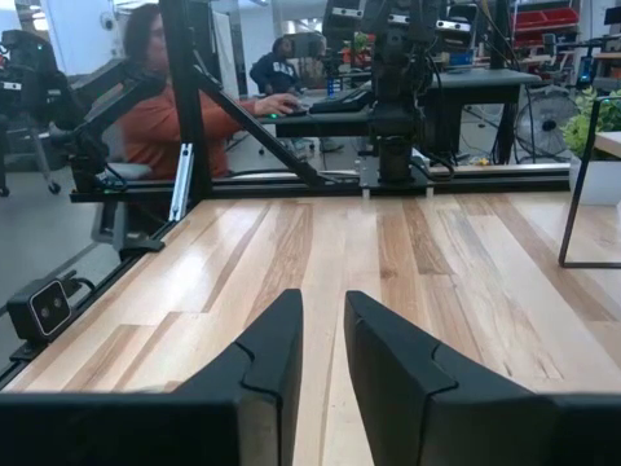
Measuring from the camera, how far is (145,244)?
509 millimetres

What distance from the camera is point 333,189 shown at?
694mm

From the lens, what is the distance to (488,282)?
44.4 cm

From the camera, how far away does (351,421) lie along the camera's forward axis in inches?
11.02

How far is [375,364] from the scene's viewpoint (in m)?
0.080

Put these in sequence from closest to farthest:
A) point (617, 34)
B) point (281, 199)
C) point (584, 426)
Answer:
point (584, 426), point (281, 199), point (617, 34)

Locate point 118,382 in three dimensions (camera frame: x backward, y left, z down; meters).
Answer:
(-0.303, 0.144, 0.112)

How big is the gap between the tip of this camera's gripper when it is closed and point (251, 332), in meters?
0.034

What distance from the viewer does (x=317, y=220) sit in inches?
22.86

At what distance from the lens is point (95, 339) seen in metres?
0.344

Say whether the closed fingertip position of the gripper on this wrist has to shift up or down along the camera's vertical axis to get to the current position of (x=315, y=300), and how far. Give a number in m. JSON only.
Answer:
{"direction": "down", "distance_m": 0.046}

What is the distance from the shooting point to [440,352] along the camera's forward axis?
0.072 meters

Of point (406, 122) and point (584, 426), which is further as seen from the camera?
point (406, 122)

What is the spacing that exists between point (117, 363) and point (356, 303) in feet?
0.951

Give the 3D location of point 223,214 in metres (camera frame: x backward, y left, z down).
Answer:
(-0.603, 0.127, -0.027)

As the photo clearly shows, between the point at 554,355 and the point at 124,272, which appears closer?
the point at 554,355

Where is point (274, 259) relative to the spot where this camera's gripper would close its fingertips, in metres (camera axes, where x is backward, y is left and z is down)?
(-0.368, 0.045, 0.011)

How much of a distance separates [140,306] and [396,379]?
0.369 m

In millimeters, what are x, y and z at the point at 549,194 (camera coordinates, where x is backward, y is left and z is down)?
(-694, -382, -61)

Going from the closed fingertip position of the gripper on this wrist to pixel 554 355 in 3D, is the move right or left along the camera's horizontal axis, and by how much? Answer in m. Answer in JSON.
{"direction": "right", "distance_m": 0.191}

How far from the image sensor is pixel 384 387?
76mm

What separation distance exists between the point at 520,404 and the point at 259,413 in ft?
0.083

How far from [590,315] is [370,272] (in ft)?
0.668

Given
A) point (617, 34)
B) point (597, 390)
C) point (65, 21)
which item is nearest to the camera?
point (597, 390)

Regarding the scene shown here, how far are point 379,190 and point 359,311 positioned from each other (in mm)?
610

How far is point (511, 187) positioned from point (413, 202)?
18.9cm

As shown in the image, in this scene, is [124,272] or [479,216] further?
[479,216]
